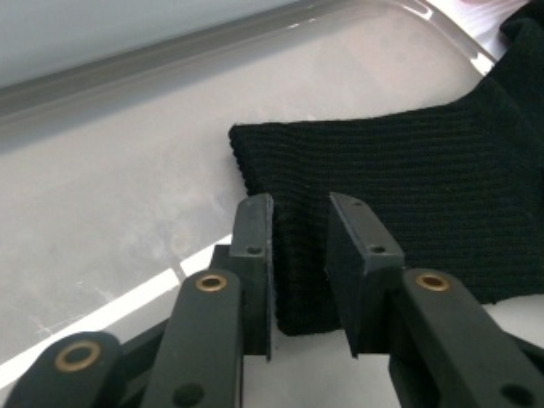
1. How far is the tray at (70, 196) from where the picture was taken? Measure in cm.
11.5 cm
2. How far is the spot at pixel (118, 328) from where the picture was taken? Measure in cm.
10.0 cm
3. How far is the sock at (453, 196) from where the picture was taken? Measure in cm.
12.9 cm
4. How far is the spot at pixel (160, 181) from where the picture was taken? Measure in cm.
12.3 cm
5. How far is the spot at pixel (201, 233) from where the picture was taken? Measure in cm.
11.7 cm
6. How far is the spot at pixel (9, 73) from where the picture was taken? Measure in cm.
12.0 cm
